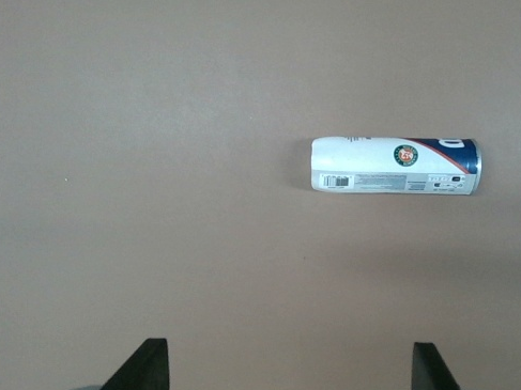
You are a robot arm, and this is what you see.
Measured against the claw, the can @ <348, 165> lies right.
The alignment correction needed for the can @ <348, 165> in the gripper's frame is 4.9 cm right and 8.7 cm up.
